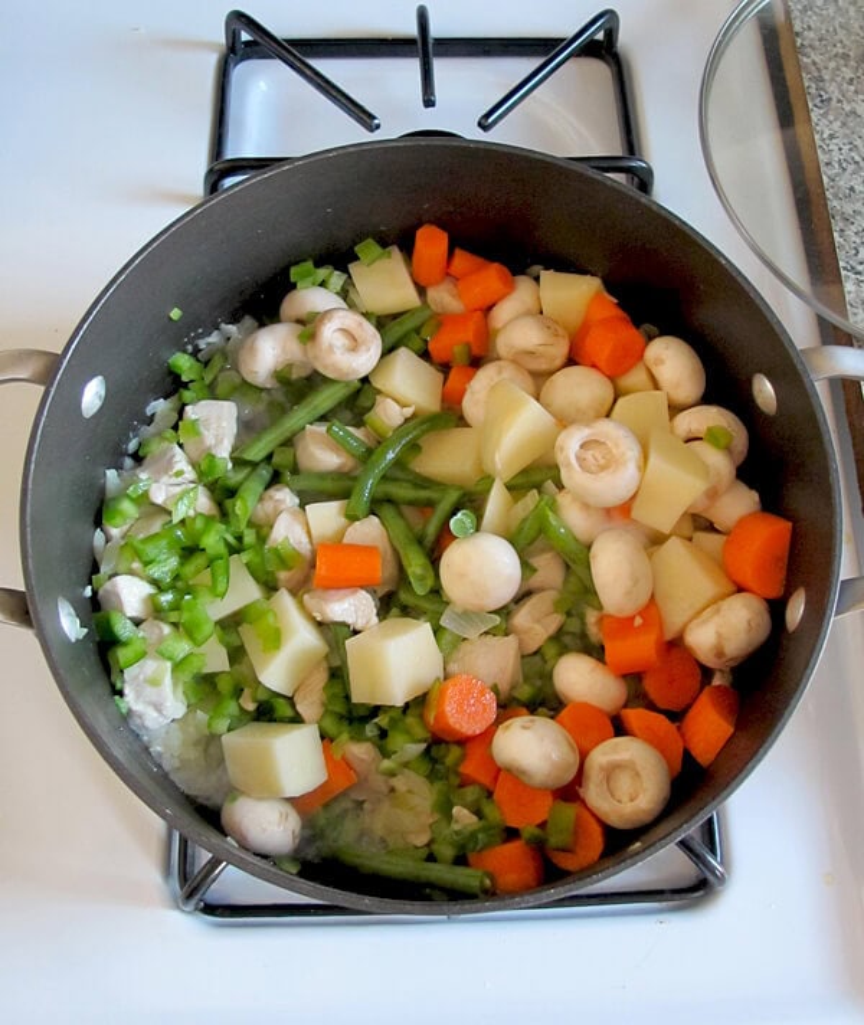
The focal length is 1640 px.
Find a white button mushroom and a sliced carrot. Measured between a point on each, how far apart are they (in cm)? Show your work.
White button mushroom: at (625, 782), depth ≈ 57.9 cm
Sliced carrot: at (759, 553), depth ≈ 60.4 cm
Gap across the image ≈ 9.6 cm
Depth gap = 60.4 − 57.9 = 2.5 cm
Total distance = √(gap across the image² + depth gap²) = √(9.6² + 2.5²) = 9.9 cm
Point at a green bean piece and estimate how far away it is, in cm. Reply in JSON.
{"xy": [418, 871], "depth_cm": 58.0}
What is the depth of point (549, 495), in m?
0.627
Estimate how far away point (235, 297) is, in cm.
67.1
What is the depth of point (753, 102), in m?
0.682
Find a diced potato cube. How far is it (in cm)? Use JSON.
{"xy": [290, 648], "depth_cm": 60.7}
